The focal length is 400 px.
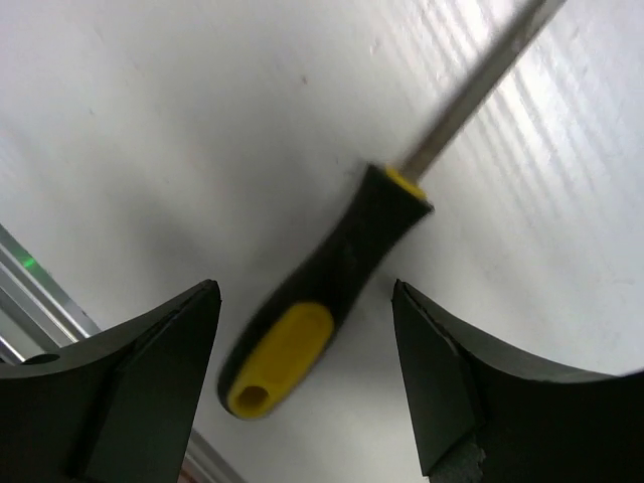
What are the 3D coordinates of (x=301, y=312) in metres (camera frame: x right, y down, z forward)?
(-0.007, 0.022, 0.135)

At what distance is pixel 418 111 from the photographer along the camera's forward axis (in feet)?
0.40

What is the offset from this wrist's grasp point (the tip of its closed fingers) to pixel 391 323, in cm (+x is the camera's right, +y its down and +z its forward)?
(3.3, 1.3, 0.1)

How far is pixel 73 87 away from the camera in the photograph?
0.13 meters

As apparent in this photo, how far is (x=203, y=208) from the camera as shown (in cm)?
14.3

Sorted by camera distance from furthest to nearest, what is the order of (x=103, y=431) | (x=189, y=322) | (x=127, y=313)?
(x=127, y=313) → (x=189, y=322) → (x=103, y=431)

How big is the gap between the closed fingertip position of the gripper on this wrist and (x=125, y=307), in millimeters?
78

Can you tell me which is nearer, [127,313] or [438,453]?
[438,453]

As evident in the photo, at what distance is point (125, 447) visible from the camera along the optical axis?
80 millimetres

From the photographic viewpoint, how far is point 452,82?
0.12 metres

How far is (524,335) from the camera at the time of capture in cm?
14.6

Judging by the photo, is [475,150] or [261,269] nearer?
[475,150]

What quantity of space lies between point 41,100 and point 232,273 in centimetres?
9.0

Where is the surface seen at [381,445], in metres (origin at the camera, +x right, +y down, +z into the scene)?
(0.027, 0.088, 0.175)

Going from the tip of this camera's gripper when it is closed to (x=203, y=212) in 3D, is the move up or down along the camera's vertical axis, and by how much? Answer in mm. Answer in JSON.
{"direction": "up", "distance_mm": 29}

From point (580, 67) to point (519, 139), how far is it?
2.4cm

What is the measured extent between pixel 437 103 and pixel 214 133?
0.07 m

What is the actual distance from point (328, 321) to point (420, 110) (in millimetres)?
76

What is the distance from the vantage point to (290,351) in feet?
0.45

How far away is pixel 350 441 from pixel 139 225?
12.9 centimetres

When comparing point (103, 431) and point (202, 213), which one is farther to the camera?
point (202, 213)

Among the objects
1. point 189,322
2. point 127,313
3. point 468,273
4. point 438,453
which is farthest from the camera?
point 127,313

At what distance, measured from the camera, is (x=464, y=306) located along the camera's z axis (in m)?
0.14

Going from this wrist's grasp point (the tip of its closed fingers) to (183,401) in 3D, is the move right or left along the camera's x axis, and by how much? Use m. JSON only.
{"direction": "left", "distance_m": 0.034}

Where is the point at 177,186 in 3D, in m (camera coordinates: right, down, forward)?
(-0.052, -0.022, 0.141)

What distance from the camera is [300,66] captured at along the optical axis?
12.2cm

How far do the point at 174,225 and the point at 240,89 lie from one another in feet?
0.18
